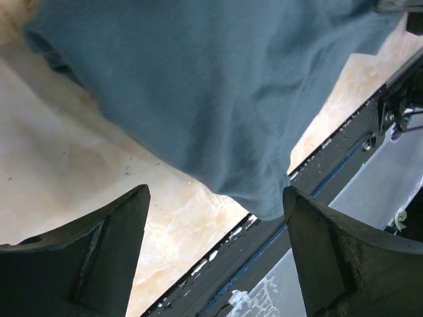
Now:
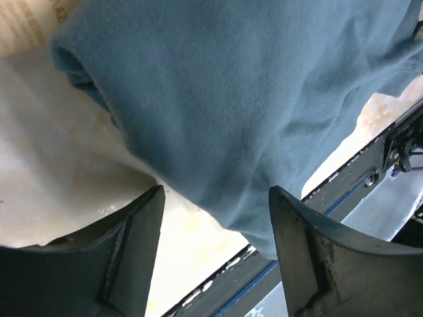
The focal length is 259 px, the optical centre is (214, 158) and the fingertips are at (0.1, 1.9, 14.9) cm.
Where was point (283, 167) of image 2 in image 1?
[259, 129]
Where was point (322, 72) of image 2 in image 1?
[285, 36]
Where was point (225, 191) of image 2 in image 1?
[205, 154]
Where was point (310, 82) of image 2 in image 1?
[273, 47]
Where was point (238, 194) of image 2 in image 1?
[218, 157]
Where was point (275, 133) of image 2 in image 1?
[246, 97]
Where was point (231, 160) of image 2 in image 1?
[202, 122]
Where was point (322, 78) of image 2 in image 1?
[285, 42]
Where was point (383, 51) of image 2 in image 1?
[348, 9]
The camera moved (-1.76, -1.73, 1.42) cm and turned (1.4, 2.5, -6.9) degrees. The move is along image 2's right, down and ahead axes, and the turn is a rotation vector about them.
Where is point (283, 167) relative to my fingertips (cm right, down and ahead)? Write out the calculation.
Same point in image 1: (259, 129)
Lens distortion: small
Without the rotation = (259, 129) rotated by (-1.4, -2.5, 6.9) degrees = (250, 140)
Disparity in x = 250 - 283 = -33 px
Pixels from centre = 250 - 214 = 36 px
Depth = (focal length * move right - pixels from centre * move ahead) / disparity = (259 * (-1.76) - 36 * 1.42) / (-33) = (-455.84 - 51.12) / (-33) = -506.96 / (-33) = 15.4 cm
Right of the camera = (x - centre x) * depth / focal length = (283 - 214) * 15.4 / 259 = 4.1 cm
Down from the camera = (y - centre y) * depth / focal length = (167 - 158) * 15.4 / 259 = 0.5 cm
From the fingertips = (right, down, depth) - fingertips = (4.1, 0.5, 15.4) - (0.1, 1.9, 14.9) = (4.0, -1.4, 0.5) cm
Between the fingers? maybe
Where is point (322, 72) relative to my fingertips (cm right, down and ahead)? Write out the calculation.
Same point in image 1: (285, 36)
Lens distortion: small
Without the rotation = (285, 36) rotated by (-1.4, -2.5, 6.9) degrees = (286, 54)
Disparity in x = 286 - 322 = -36 px
Pixels from centre = 286 - 214 = 72 px
Depth = (focal length * move right - pixels from centre * move ahead) / disparity = (259 * (-1.76) - 72 * 1.42) / (-36) = (-455.84 - 102.24) / (-36) = -558.08 / (-36) = 15.5 cm
Right of the camera = (x - centre x) * depth / focal length = (322 - 214) * 15.5 / 259 = 6.5 cm
Down from the camera = (y - centre y) * depth / focal length = (72 - 158) * 15.5 / 259 = -5.1 cm
From the fingertips = (right, down, depth) - fingertips = (6.5, -5.1, 15.5) - (0.1, 1.9, 14.9) = (6.4, -7.0, 0.6) cm
Between the fingers? no
